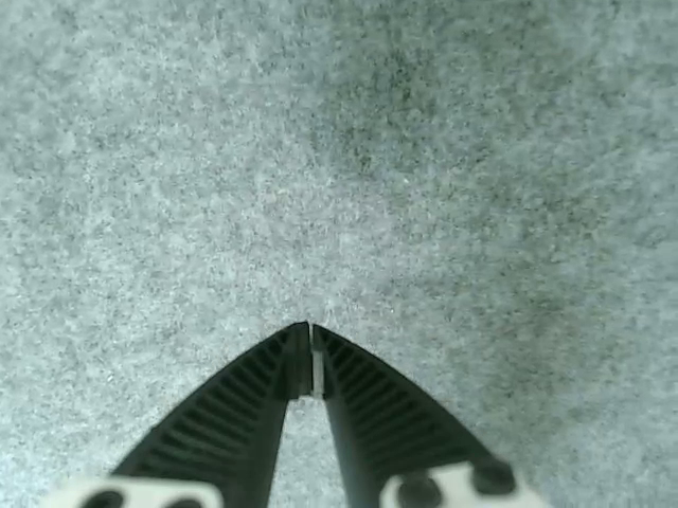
Please report how much more distance separates the camera from the surface at (x=10, y=449) than from the surface at (x=277, y=289). -> I'd say 1.2 inches.
Need depth of the surface at (x=246, y=323) from the camera. -> Estimated at 7.7 inches.
Tell me the distance from the viewpoint to the surface at (x=645, y=330). -> It's about 8.0 inches away.
How far from the camera would you say the surface at (x=402, y=105) is? -> 6.4 inches from the camera.
Which is further into the scene, the surface at (x=179, y=248) or the surface at (x=658, y=405)? -> It would be the surface at (x=658, y=405).
